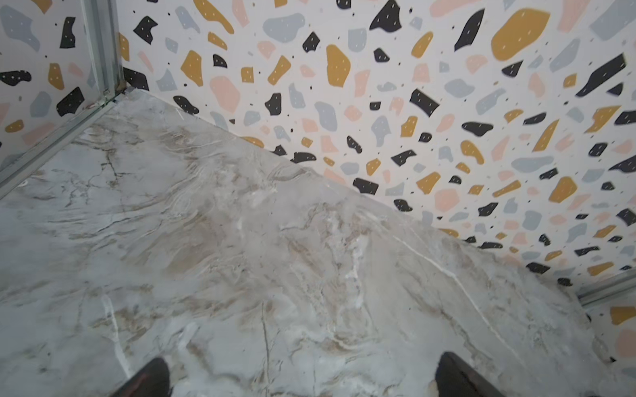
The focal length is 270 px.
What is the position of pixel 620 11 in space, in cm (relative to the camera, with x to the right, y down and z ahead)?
(38.3, -22.2, 39.0)

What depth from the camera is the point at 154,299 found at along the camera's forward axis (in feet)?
0.976

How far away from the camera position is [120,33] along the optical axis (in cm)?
45.5

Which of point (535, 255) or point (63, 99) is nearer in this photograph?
point (63, 99)

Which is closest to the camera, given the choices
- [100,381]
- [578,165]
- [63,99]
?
[100,381]

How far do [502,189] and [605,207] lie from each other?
20.1 centimetres

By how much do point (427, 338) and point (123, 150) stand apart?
1.804 feet

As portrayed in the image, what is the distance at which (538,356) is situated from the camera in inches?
20.40

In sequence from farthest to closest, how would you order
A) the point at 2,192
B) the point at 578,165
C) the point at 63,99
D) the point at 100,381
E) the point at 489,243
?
the point at 489,243 → the point at 578,165 → the point at 63,99 → the point at 2,192 → the point at 100,381

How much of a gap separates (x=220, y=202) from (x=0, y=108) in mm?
293

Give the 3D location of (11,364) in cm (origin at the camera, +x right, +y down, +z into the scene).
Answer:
(-27.5, 13.9, 21.5)

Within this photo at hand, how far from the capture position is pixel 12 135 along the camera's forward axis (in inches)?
14.07

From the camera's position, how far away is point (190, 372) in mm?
269

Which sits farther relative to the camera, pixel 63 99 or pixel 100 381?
pixel 63 99

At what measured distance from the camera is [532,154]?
0.524m

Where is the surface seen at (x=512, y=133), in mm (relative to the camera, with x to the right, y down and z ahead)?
(336, -104, 502)

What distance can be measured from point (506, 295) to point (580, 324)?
0.735 feet

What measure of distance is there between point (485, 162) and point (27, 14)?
730 millimetres

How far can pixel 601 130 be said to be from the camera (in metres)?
0.485

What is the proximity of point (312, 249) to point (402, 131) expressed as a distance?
0.265 m

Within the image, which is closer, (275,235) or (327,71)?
(275,235)

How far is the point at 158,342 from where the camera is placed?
0.274 metres

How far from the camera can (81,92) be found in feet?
1.494
